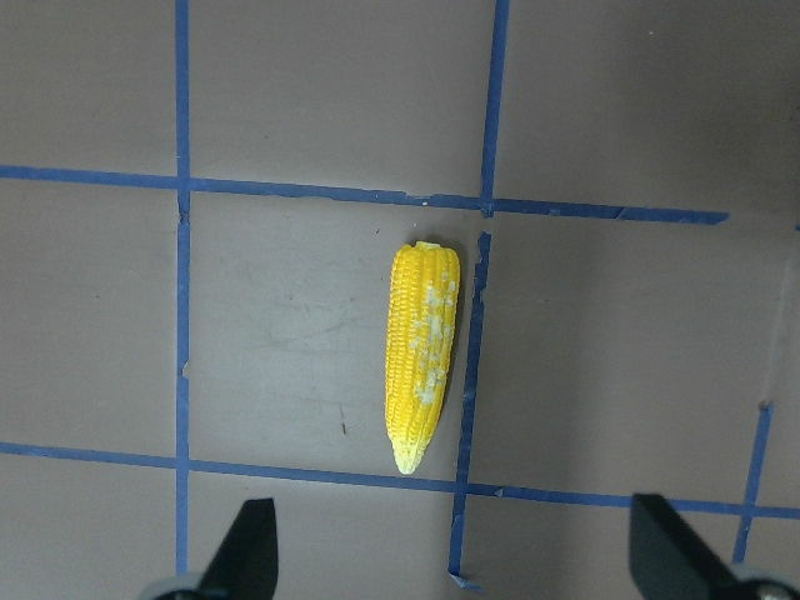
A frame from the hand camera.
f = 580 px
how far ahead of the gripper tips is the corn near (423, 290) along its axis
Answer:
0.265 m
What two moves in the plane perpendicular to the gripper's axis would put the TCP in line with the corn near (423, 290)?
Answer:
right 0.002 m, up 0.038 m
